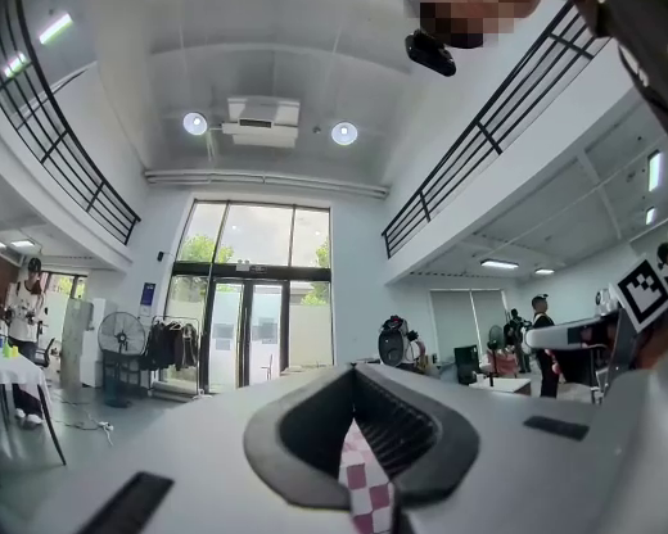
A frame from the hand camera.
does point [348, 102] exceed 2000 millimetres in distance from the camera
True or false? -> True.
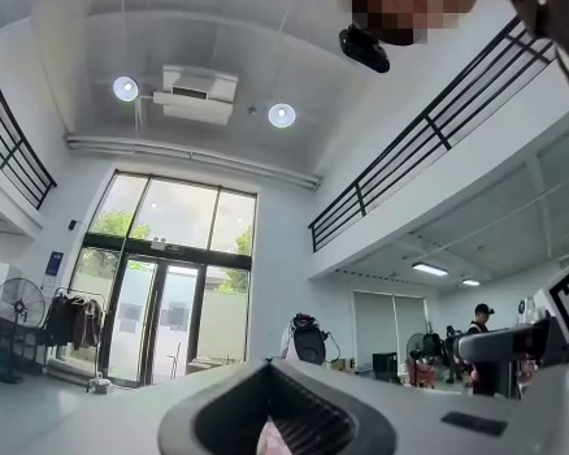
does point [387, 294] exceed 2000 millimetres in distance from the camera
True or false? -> True.
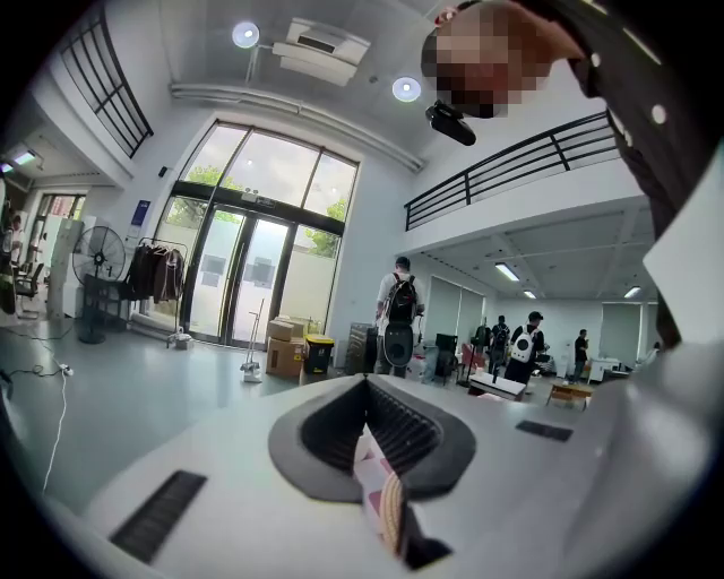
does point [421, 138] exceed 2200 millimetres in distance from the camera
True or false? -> True.
